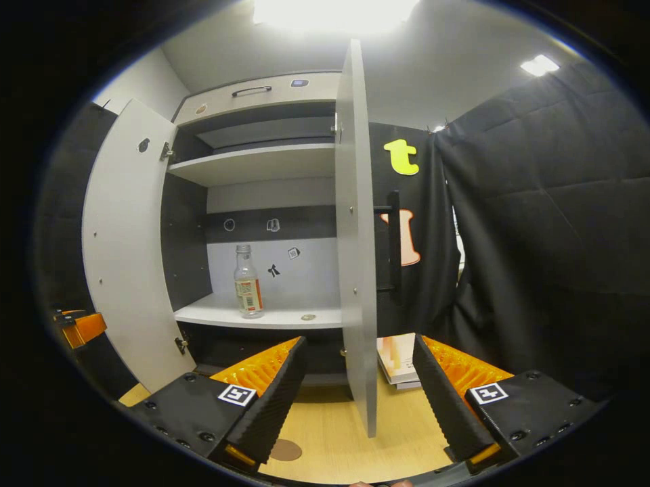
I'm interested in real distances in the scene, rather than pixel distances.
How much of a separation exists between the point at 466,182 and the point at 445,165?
0.797 ft

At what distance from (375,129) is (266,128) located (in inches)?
32.48

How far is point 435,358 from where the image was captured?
0.094 meters

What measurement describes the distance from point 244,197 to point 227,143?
24.4 centimetres

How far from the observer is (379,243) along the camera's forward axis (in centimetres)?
99.7

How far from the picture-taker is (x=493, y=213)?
0.705 metres

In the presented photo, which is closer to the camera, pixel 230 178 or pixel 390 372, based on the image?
pixel 390 372

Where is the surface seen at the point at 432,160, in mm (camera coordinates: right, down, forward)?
(637, -590, 1111)

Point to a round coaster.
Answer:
(285, 449)

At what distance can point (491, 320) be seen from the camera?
0.690m

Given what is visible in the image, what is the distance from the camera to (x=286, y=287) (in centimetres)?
73.8

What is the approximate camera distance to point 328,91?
40.4 cm

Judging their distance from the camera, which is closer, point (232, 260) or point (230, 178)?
point (230, 178)

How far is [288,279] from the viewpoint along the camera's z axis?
738 mm

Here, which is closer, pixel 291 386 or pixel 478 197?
pixel 291 386

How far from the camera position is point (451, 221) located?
1.037m

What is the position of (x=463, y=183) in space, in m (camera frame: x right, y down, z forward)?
(0.702, -0.364, 0.906)

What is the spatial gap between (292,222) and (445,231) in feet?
2.700
